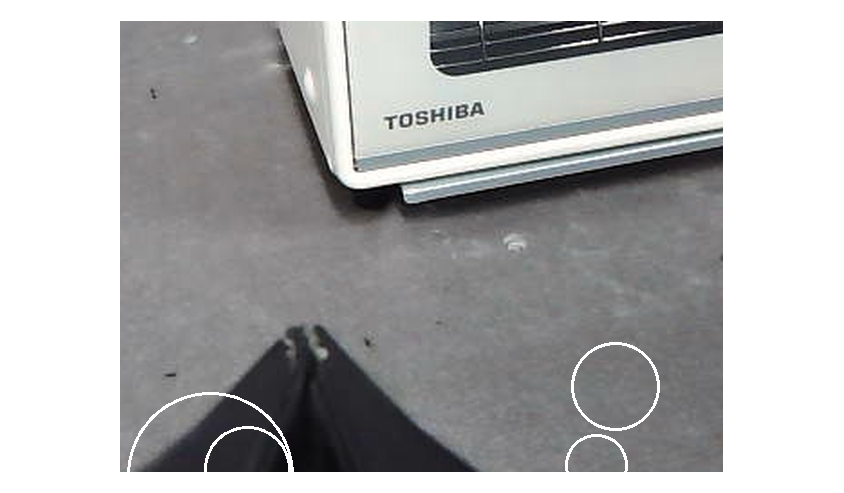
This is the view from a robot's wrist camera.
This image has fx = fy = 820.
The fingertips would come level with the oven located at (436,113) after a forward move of 21.7cm.
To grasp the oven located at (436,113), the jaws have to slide right.
